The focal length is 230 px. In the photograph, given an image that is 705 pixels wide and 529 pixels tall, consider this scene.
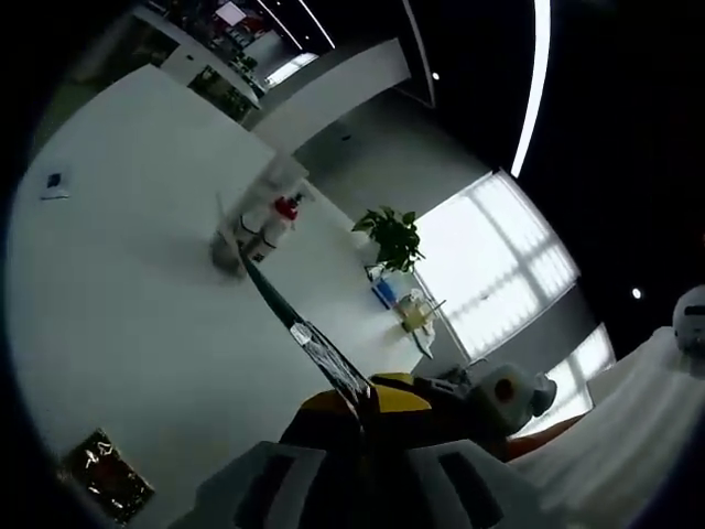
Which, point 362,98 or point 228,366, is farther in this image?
point 362,98

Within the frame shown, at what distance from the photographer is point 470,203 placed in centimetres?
241.8

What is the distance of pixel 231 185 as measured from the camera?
447 mm

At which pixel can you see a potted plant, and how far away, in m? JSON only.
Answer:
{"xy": [391, 234], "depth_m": 1.164}

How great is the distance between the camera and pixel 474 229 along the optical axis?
2.375 m

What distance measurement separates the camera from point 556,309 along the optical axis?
191.2 centimetres

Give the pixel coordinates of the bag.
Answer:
(314, 353)

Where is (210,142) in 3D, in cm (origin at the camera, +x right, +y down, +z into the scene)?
(-40.9, -36.7, 44.6)

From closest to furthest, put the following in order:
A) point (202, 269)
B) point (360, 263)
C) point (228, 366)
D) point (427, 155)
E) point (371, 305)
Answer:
point (228, 366) → point (202, 269) → point (371, 305) → point (360, 263) → point (427, 155)

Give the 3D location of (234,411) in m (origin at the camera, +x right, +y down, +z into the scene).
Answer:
(-0.132, 0.135, 0.183)

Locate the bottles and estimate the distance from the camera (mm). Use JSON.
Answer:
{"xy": [264, 226], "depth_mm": 298}

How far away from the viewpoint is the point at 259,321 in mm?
308

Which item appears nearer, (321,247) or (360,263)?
(321,247)

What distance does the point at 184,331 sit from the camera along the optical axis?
0.614 feet

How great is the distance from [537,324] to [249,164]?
9.079 feet

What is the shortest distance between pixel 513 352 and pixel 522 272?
86.8 cm

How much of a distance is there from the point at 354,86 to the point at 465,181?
1.743 meters

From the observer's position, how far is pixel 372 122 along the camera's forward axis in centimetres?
285.3

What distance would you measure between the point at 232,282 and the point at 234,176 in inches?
13.51

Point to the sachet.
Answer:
[105, 479]

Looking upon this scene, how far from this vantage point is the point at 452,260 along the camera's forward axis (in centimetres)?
242.5
